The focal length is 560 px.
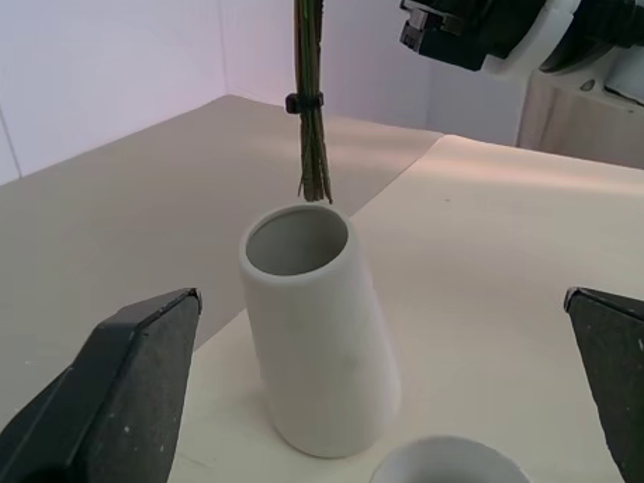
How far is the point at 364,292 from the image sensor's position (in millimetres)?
268

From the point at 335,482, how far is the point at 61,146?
561 mm

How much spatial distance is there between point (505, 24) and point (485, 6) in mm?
13

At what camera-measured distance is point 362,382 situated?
11.23 inches

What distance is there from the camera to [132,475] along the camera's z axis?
0.226 feet

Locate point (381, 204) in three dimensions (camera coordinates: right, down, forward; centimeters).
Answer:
(6.4, -3.9, 59.2)

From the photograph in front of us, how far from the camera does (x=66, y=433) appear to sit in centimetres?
6.0

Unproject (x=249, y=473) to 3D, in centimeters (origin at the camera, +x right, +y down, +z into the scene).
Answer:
(-4.0, 12.8, 29.9)

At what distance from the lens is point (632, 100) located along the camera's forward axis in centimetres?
24.8

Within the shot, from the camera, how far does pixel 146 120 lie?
0.79m

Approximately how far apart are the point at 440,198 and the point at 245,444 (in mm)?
378

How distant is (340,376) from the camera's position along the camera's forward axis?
27.8 centimetres

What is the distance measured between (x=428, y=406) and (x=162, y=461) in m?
0.28

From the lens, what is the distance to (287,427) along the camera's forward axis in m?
0.30

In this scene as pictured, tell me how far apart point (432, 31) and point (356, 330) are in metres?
0.14

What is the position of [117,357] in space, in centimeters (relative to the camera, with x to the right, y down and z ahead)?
(-2.6, 1.5, 7.0)

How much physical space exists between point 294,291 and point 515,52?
138 mm

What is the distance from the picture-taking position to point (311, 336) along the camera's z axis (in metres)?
0.27
